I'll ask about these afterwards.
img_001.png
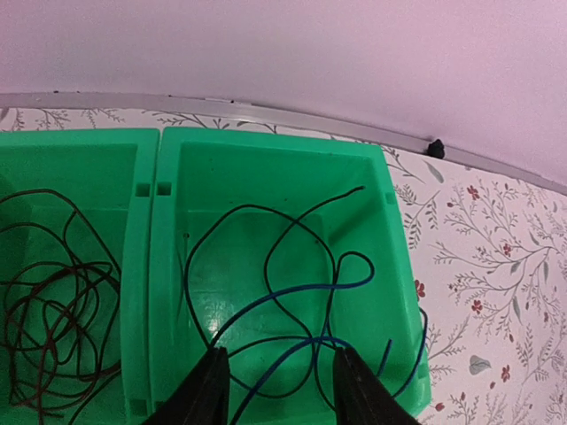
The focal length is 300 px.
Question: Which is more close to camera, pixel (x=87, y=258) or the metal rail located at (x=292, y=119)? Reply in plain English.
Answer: Looks like pixel (x=87, y=258).

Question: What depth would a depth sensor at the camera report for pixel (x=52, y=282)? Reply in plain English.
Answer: I'd say 0.157 m.

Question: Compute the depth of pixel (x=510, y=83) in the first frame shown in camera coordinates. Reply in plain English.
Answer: Roughly 0.230 m from the viewpoint.

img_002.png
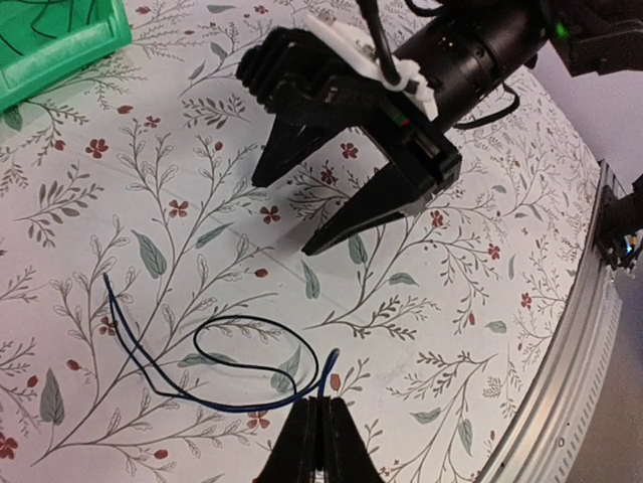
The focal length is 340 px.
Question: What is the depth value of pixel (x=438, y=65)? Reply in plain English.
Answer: Estimated at 0.156 m.

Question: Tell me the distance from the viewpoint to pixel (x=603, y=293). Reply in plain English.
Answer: Close to 0.364 m.

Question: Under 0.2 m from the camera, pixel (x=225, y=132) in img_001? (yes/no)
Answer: yes

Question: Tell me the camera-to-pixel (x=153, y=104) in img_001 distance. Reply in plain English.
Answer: Depth: 0.256 m.

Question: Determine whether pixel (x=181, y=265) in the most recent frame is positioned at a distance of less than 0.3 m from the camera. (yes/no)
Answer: yes

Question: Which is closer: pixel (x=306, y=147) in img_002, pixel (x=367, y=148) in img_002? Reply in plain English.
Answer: Pixel (x=306, y=147) in img_002 is closest.

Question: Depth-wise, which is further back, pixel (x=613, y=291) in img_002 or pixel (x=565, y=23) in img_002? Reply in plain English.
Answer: Pixel (x=613, y=291) in img_002 is further.

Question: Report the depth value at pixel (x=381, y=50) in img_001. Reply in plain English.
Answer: About 0.221 m from the camera.

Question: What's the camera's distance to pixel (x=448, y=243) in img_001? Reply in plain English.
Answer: That's 0.248 m.

